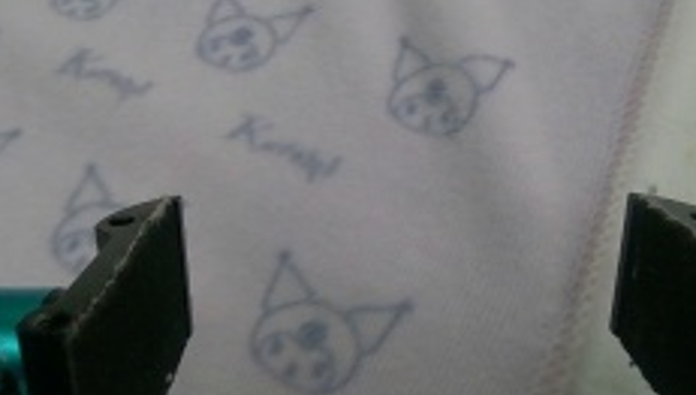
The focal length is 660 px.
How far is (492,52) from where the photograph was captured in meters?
0.150

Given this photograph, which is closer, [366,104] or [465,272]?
[465,272]

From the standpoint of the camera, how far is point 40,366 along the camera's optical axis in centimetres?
6.5

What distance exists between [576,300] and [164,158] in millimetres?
93

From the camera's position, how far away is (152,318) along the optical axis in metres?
0.088

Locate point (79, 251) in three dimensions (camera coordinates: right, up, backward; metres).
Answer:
(-0.058, -0.012, -0.141)

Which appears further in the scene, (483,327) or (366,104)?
(366,104)

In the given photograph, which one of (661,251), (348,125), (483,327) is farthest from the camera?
(348,125)

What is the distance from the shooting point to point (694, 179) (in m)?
0.127

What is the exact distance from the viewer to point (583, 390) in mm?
110

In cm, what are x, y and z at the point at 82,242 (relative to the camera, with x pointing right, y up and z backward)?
(-5.8, -1.0, -14.2)

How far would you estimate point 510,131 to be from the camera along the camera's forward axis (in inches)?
5.46

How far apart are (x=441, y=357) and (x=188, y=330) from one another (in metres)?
0.047

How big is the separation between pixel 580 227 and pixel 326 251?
0.049 meters

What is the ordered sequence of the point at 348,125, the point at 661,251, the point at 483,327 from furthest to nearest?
the point at 348,125 → the point at 483,327 → the point at 661,251

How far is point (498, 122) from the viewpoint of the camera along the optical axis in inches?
5.52

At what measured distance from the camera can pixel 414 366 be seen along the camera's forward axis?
117 millimetres

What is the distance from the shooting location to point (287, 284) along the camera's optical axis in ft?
0.423

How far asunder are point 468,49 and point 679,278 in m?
0.084

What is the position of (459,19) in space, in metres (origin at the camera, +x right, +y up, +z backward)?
(0.026, 0.042, -0.157)

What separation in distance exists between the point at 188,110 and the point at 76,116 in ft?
0.098

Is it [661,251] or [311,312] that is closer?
[661,251]
